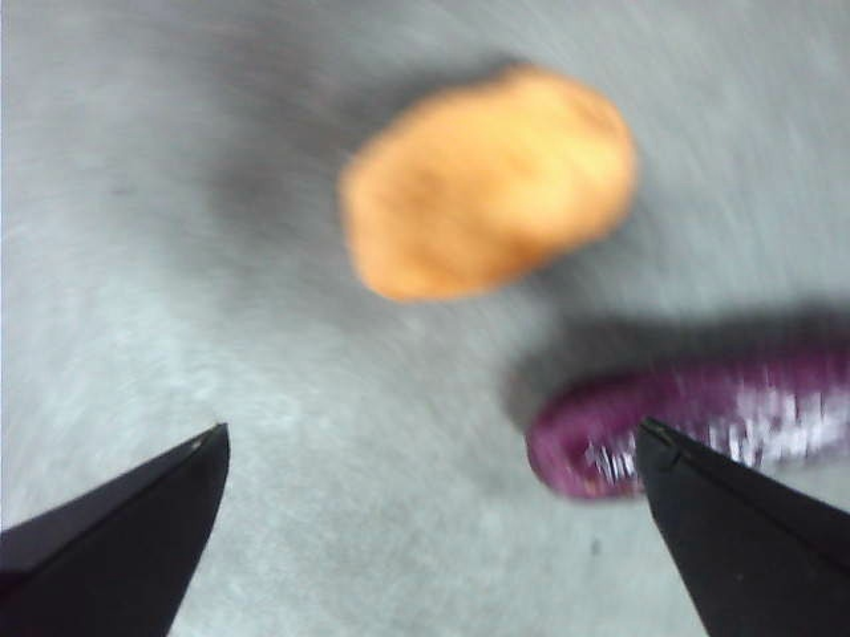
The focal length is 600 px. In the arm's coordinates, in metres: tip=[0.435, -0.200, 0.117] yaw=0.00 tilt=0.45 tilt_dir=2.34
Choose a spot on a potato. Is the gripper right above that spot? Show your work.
Potato: at (488, 182)
Going straight down, the gripper lands at: (519, 379)
Error right in the picture ~ 0.002 m
Error up in the picture ~ 0.064 m
Picture right, in the arm's axes = (cos(yaw), sin(yaw)) = (cos(0.00), sin(0.00)) = (1.000, 0.000)
Picture up, in the arm's axes = (-sin(yaw), cos(yaw)) = (0.000, 1.000)
Move = error right * picture right + error up * picture up = 0.002 * (1.000, 0.000) + 0.064 * (0.000, 1.000) = (0.002, 0.064) m
New position = tip + move = (0.435, -0.200) + (0.002, 0.064) = (0.437, -0.136) m
Distance to move = sqrt(0.002**2 + 0.064**2) = 0.064 m
Lined up (within 0.02 m)? 0.064 >= 0.02, so no
